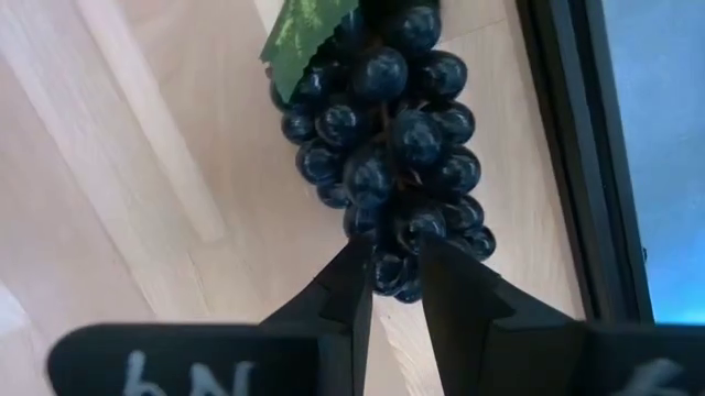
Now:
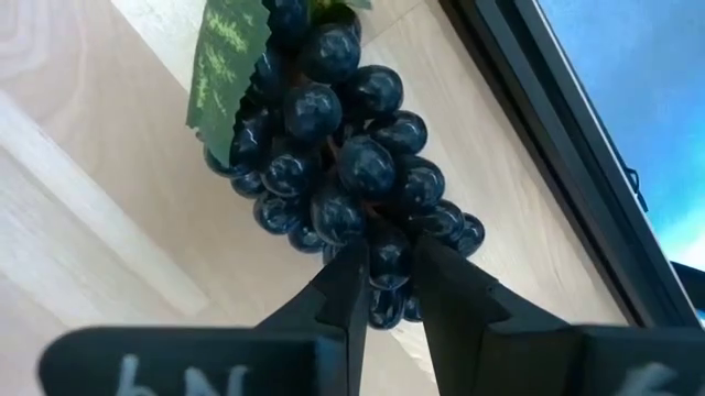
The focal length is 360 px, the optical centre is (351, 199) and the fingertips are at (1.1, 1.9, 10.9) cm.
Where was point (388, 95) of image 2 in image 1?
[451, 82]
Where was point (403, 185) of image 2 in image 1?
[442, 167]
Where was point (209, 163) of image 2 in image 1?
[272, 96]
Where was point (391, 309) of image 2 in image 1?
[396, 280]
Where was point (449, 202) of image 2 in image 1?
[475, 201]
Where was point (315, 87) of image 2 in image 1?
[390, 52]
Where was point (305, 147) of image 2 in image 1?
[363, 106]
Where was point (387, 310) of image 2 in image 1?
[391, 281]
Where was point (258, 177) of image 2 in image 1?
[311, 122]
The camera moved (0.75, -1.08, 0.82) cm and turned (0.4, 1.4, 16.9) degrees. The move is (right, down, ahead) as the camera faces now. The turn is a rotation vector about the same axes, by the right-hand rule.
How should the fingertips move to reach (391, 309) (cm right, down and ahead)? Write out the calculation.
Match in image 1: (396, 280)
Lens distortion: small
With the camera's turn undone = (396, 280) rotated by (-0.4, -1.4, -16.9) degrees = (409, 267)
Parallax in y = 267 − 309 = -42 px
Pixels from centre = 267 − 199 = 68 px
Depth = (focal length × move down − pixels from centre × move ahead) ÷ parallax = (360 × (-1.08) − 68 × 0.82) ÷ (-42) = (-388.8 − 55.76) ÷ (-42) = -444.56 ÷ (-42) = 10.6 cm
Right of the camera = (x − centre x) × depth ÷ focal length = (391 − 351) × 10.6 ÷ 360 = 1.2 cm
Down from the camera = (y − centre y) × depth ÷ focal length = (309 − 199) × 10.6 ÷ 360 = 3.2 cm
From the fingertips = (right, down, depth) − fingertips = (1.2, 3.2, 10.6) − (1.1, 1.9, 10.9) = (0.1, 1.3, -0.3) cm
Between the fingers? maybe
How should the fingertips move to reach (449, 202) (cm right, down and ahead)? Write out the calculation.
Match in image 1: (475, 201)
Lens distortion: small
With the camera's turn undone = (475, 201) rotated by (-0.4, -1.4, -16.9) degrees = (461, 169)
Parallax in y = 169 − 202 = -33 px
Pixels from centre = 169 − 199 = -30 px
Depth = (focal length × move down − pixels from centre × move ahead) ÷ parallax = (360 × (-1.08) − (-30) × 0.82) ÷ (-33) = (-388.8 − (-24.6)) ÷ (-33) = -364.2 ÷ (-33) = 11.0 cm
Right of the camera = (x − centre x) × depth ÷ focal length = (449 − 351) × 11.0 ÷ 360 = 3.0 cm
Down from the camera = (y − centre y) × depth ÷ focal length = (202 − 199) × 11.0 ÷ 360 = 0.1 cm
From the fingertips = (right, down, depth) − fingertips = (3.0, 0.1, 11.0) − (1.1, 1.9, 10.9) = (1.9, -1.8, 0.1) cm
Between the fingers? maybe
